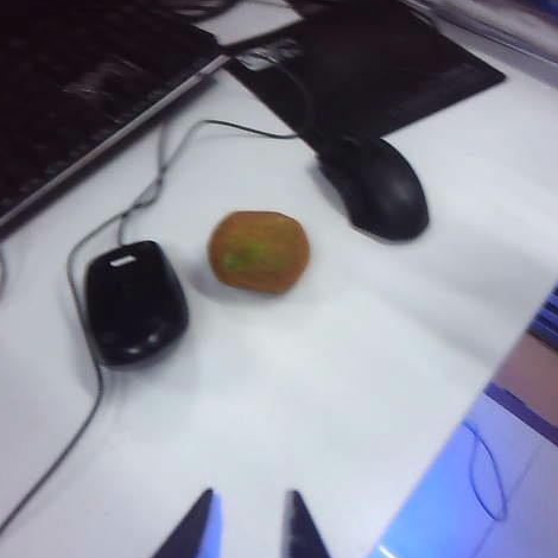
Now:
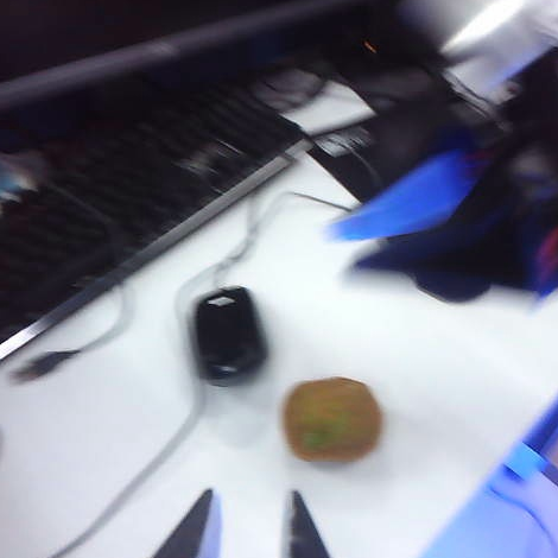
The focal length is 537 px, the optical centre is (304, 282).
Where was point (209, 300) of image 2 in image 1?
[111, 262]
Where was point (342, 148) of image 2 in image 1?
[267, 63]
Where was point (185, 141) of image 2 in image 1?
[70, 59]
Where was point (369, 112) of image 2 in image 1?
[297, 17]
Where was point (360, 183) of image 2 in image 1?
[289, 105]
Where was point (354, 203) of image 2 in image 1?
[283, 129]
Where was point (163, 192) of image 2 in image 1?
[44, 126]
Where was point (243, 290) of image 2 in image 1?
[153, 245]
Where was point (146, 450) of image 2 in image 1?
[41, 454]
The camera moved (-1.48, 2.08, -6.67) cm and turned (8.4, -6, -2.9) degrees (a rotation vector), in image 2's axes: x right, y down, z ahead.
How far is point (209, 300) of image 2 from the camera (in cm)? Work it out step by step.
In image 1: (111, 262)
Lens distortion: small
Corrected for the turn = (111, 262) rotated by (-8.4, 6, 2.9) degrees = (171, 332)
Disparity in x = 171 - 209 = -38 px
Pixels from centre = 171 - 304 = -133 px
Depth = (focal length * move right - pixels from centre * move ahead) / disparity = (537 * (-1.48) - (-133) * (-6.67)) / (-38) = (-794.76 - 887.11) / (-38) = -1681.87 / (-38) = 44.3 cm
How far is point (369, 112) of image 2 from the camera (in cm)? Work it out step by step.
In image 1: (297, 17)
Lens distortion: small
Corrected for the turn = (297, 17) rotated by (-8.4, 6, 2.9) degrees = (363, 109)
Disparity in x = 363 - 369 = -6 px, too small to triangulate
Depth by eye: about 72.2 cm
